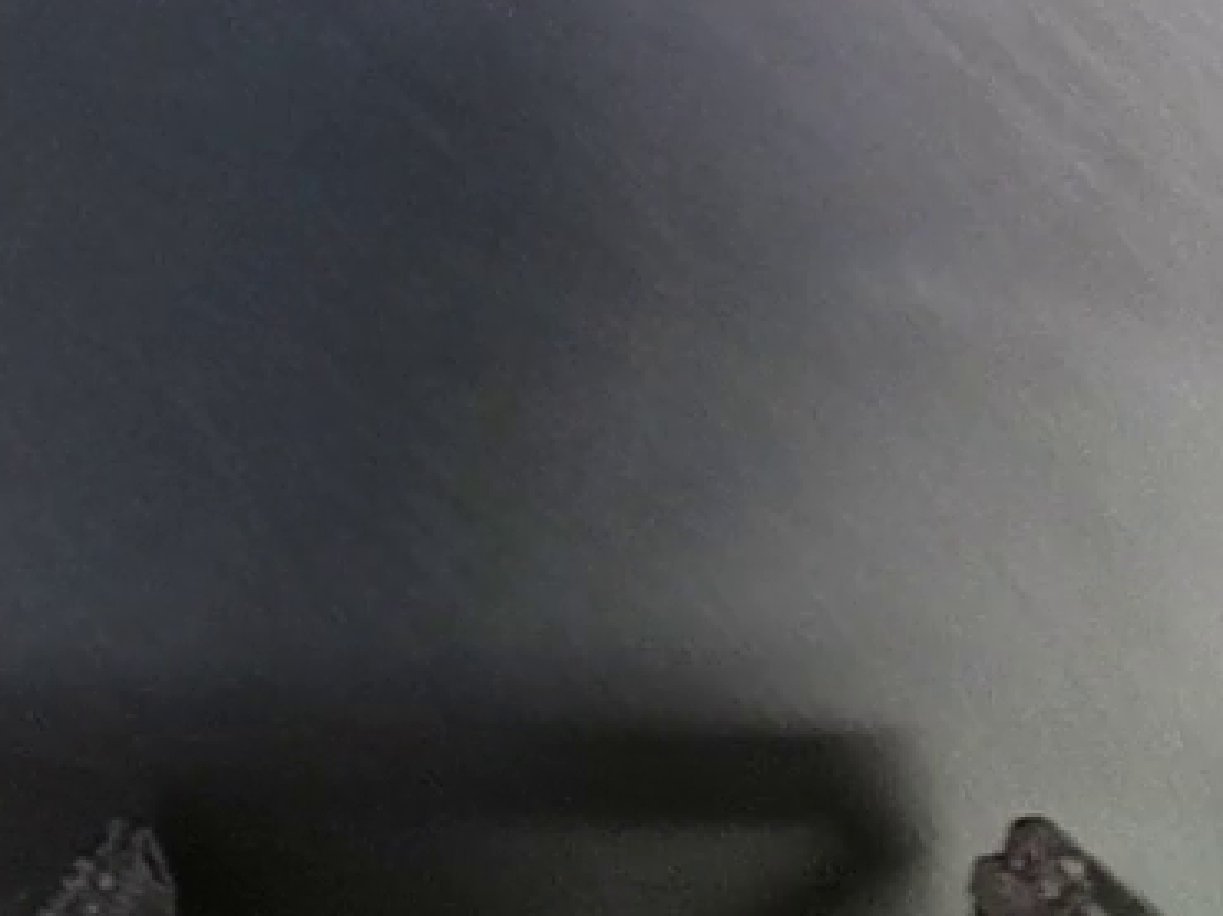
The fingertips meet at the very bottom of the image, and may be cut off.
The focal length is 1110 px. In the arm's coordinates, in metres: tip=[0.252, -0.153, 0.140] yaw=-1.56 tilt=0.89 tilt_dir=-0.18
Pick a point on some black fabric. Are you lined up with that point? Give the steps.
Black fabric: at (428, 216)
Where the gripper would land if lowered straight down: (552, 885)
Error right in the image ~ -0.015 m
Error up in the image ~ 0.076 m
Image right, in the arm's axes = (cos(yaw), sin(yaw)) = (cos(-1.56), sin(-1.56)) = (0.011, -1.000)
Image up, in the arm's axes = (-sin(yaw), cos(yaw)) = (1.000, 0.011)
Move = error right * image right + error up * image up = -0.015 * (0.011, -1.000) + 0.076 * (1.000, 0.011) = (0.076, 0.016) m
Goal = tip + move = (0.252, -0.153) + (0.076, 0.016) = (0.328, -0.137) m
Length of the move = sqrt(0.076**2 + 0.016**2) = 0.078 m
Lined up (within 0.02 m)? 0.078 >= 0.02, so no
